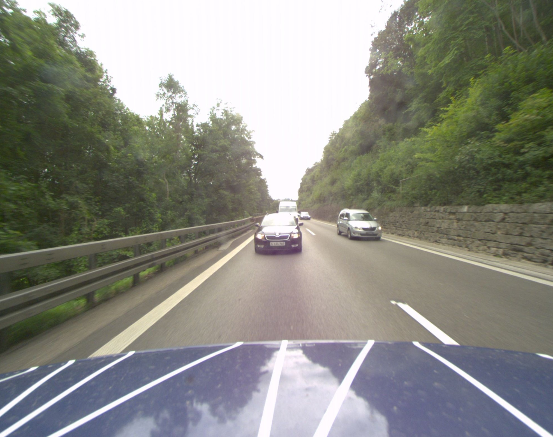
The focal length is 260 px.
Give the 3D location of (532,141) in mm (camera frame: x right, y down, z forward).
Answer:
(8050, -2400, 7656)

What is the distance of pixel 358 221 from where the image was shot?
1467 cm

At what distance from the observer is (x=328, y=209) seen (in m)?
40.8

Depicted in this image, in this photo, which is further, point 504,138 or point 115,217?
point 115,217

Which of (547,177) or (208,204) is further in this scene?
(208,204)

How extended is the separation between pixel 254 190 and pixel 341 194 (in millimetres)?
37433

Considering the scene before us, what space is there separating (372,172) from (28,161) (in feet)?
66.2

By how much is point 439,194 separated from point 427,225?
5.08 ft

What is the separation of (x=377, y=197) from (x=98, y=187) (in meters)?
18.5

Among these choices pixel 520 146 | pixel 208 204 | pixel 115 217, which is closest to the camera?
pixel 520 146

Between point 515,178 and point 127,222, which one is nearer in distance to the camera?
point 515,178

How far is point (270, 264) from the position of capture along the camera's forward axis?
8.04m

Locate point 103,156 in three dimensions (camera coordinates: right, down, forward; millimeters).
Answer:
(-8622, -3121, 13056)

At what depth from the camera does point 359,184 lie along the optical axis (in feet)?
78.3

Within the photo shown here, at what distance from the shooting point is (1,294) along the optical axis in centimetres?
315

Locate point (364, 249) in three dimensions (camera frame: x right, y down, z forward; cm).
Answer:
(359, 123, 1016)

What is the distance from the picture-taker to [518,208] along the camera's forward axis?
7.36 metres

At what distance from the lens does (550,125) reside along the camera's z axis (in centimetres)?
733

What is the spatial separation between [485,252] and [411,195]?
6475 mm

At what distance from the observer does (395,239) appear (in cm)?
1344

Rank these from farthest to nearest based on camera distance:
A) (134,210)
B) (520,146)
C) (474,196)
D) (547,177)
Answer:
(134,210)
(474,196)
(520,146)
(547,177)

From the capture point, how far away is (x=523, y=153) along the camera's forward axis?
25.2 feet

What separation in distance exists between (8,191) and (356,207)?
74.3 ft
